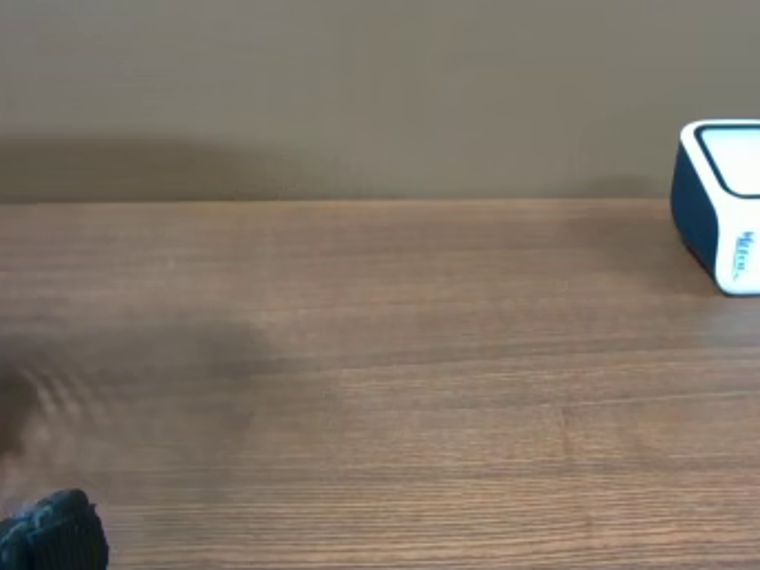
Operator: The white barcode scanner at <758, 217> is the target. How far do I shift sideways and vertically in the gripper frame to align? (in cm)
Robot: right by 19.5 centimetres / down by 10.2 centimetres
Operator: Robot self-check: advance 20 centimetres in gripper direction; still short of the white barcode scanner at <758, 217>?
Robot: yes
